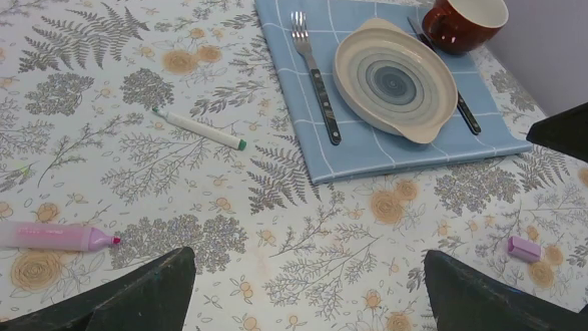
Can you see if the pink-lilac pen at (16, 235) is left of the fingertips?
Yes
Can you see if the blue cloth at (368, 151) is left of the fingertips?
No
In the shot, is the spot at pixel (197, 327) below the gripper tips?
Yes.
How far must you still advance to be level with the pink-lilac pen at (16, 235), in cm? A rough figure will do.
Approx. 12 cm.
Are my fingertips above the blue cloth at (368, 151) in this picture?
No.
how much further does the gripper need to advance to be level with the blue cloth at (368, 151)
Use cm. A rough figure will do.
Approx. 30 cm.
